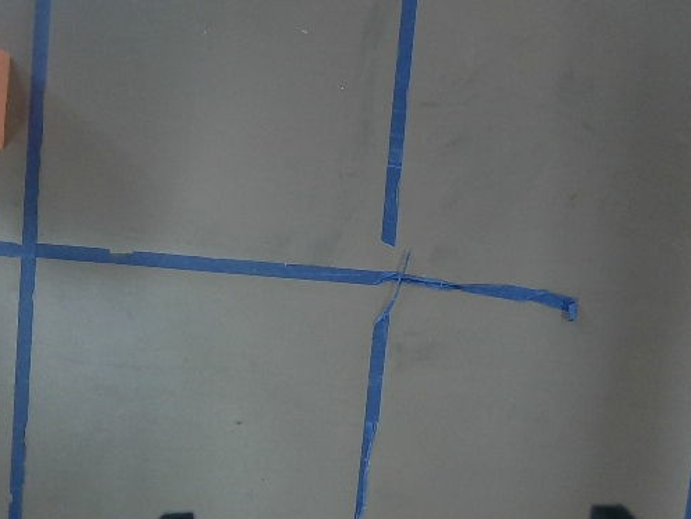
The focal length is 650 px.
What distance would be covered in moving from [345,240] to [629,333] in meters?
0.211

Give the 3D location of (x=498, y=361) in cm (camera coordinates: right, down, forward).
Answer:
(10.8, 7.2, 45.5)

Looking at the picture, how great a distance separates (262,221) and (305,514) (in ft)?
0.693

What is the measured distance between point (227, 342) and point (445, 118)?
0.215m

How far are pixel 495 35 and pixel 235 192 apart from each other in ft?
0.673

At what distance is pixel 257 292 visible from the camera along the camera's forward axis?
17.61 inches

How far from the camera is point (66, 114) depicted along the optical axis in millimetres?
438

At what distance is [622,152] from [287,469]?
32.2 centimetres

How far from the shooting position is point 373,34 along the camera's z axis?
441 millimetres

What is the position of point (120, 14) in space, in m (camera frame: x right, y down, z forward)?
(-0.150, -0.162, 0.435)

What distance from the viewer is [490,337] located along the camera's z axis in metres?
0.454

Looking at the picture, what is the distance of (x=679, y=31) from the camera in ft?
1.464

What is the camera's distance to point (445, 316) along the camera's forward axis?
1.483ft

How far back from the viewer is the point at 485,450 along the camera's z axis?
45.8 centimetres

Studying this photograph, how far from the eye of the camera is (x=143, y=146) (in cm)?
44.0

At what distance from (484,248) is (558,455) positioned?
6.27 inches

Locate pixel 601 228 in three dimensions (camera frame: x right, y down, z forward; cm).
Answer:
(17.8, -2.1, 45.2)

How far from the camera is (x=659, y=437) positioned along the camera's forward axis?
0.461 m
